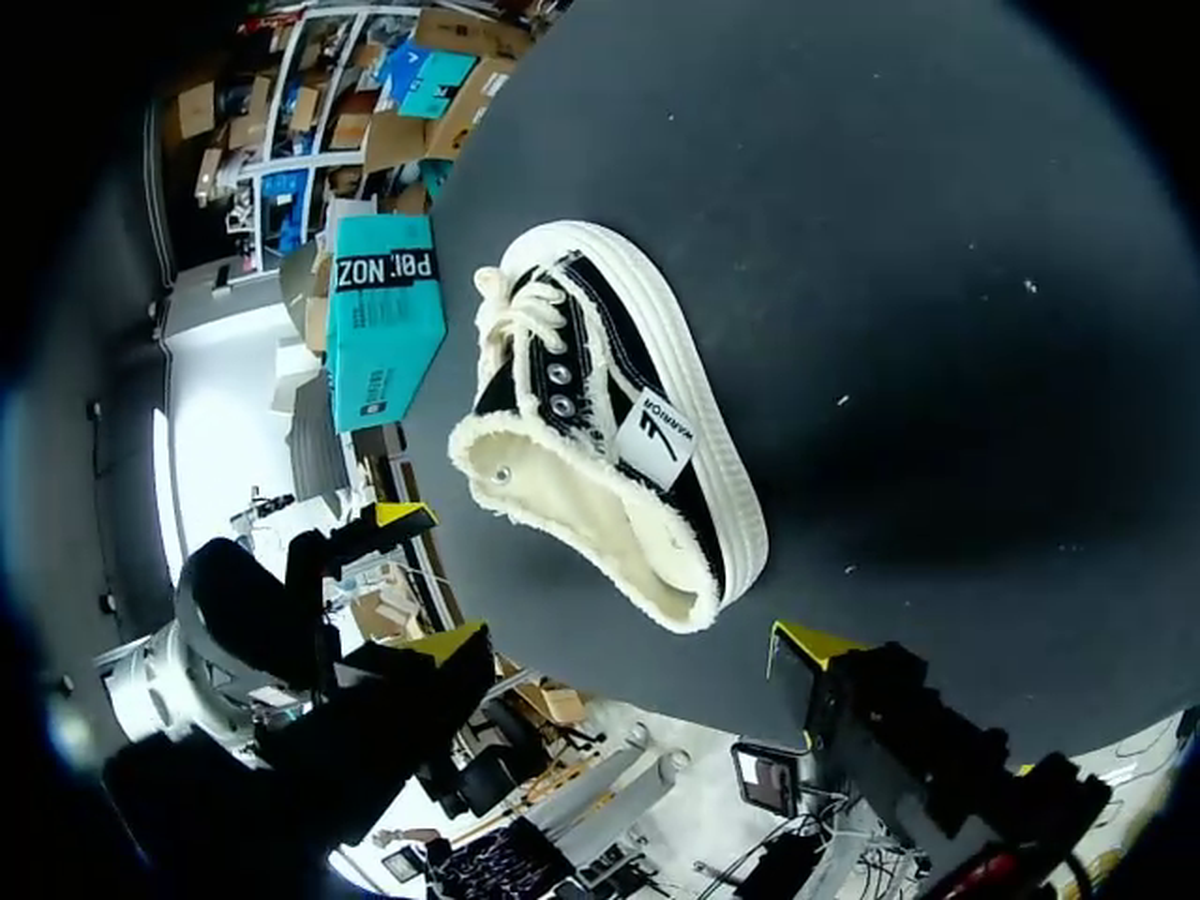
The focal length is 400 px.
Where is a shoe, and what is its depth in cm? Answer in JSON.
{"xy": [600, 450], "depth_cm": 15.9}
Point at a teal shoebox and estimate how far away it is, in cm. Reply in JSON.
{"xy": [383, 319], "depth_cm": 38.2}
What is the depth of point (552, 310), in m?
0.176
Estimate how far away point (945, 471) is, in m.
0.125
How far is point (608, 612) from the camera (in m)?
0.324
